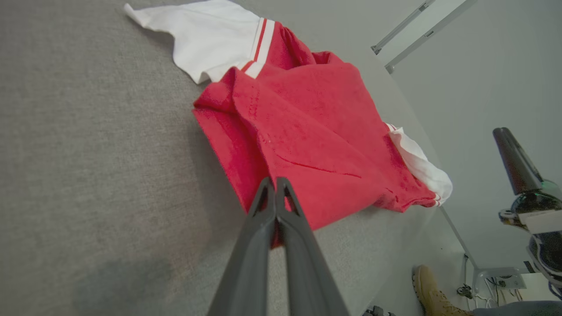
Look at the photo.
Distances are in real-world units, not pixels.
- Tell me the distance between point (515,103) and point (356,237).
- 103.2 centimeters
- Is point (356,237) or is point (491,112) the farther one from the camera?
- Point (491,112)
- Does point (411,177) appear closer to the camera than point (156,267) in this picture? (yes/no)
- No
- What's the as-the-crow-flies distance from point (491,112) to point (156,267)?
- 120.2 centimeters
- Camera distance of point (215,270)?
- 13.5 centimeters
